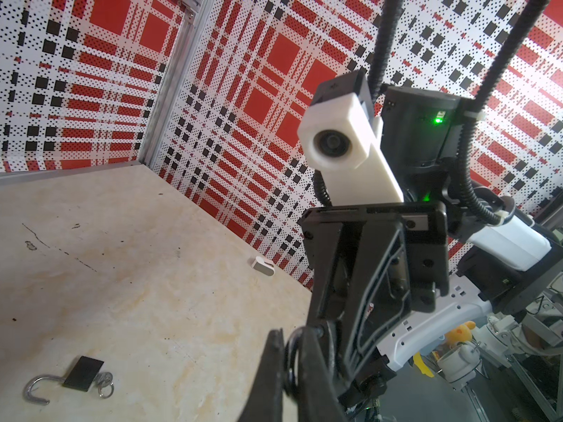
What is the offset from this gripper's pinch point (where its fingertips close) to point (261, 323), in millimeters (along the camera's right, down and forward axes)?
(-47, 183, 440)

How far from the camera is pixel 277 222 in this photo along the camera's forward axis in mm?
766

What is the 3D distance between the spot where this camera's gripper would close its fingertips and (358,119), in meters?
0.10

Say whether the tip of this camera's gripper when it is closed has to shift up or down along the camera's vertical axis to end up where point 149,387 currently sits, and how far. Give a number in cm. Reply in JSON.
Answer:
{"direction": "down", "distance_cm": 18.3}

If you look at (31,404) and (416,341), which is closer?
(31,404)

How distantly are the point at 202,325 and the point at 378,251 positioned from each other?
422mm

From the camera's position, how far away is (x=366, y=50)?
0.58 meters

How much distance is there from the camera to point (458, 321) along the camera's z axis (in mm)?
382

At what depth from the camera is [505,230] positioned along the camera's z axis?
0.934 feet

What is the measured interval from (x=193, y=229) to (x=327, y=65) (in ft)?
1.75

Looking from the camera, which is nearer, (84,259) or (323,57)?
(84,259)

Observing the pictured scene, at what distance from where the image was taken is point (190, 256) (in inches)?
22.49

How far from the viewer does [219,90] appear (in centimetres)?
70.0

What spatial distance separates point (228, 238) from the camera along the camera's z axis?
69.9cm

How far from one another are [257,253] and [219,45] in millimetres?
565

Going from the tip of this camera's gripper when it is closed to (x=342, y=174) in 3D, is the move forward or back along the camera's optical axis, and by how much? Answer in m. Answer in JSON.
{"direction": "forward", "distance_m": 0.063}

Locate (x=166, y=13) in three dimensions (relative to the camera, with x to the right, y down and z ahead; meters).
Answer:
(-0.281, -0.452, 0.588)

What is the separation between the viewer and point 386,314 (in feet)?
0.48

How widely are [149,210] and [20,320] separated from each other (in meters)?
0.32

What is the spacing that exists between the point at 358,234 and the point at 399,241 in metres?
0.03

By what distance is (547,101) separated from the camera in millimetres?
513

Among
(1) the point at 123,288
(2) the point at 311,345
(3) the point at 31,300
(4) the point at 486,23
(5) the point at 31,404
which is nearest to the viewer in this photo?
(2) the point at 311,345

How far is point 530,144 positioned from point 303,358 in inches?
30.51

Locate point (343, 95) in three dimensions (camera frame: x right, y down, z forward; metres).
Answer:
(0.033, -0.056, 0.122)

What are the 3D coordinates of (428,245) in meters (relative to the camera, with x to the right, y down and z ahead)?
(0.093, 0.020, 0.147)

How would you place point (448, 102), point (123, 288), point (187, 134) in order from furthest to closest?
point (187, 134) → point (123, 288) → point (448, 102)
